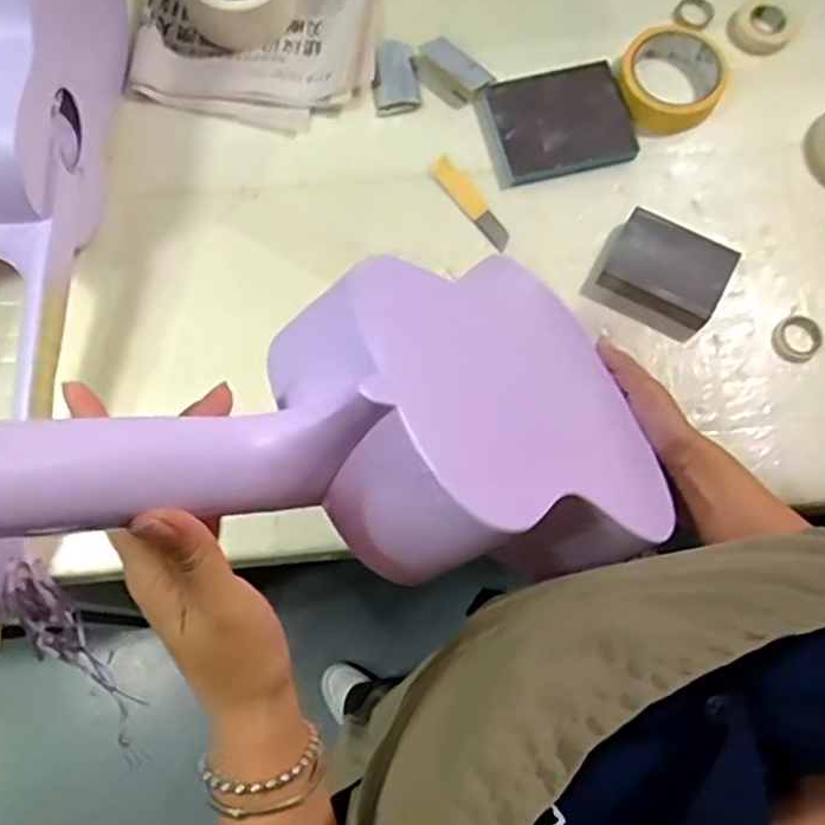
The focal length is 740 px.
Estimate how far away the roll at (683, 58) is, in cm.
64.4
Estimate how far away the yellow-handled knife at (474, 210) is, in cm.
64.8
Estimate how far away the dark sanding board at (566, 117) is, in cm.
64.9
